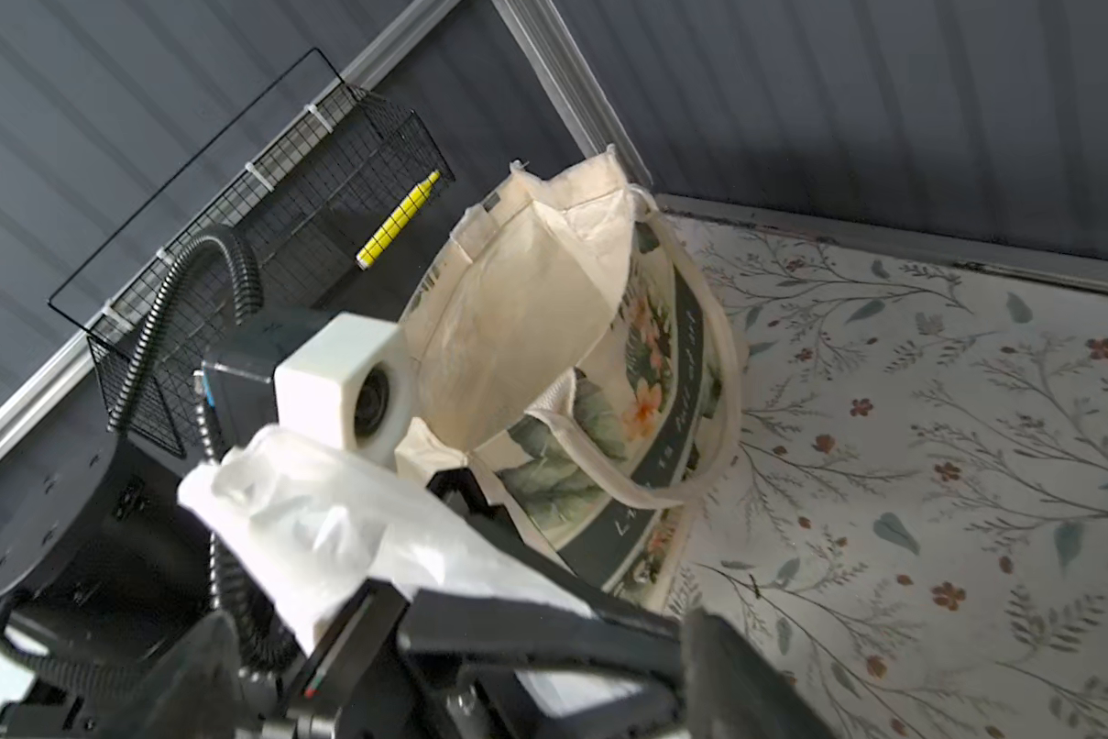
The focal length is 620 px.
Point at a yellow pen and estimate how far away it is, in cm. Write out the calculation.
Pixel: (378, 244)
Endpoints: (358, 265), (439, 172)
Size in the image = sqrt((439 - 358)**2 + (265 - 172)**2) = 123 px
Actual size ~ 12.0 cm
Distance = focal length * actual size / size in the image = 620 * 12.0 / 123 = 60.5 cm
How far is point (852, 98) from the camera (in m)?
0.534
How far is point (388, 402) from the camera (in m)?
0.164
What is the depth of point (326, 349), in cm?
15.3
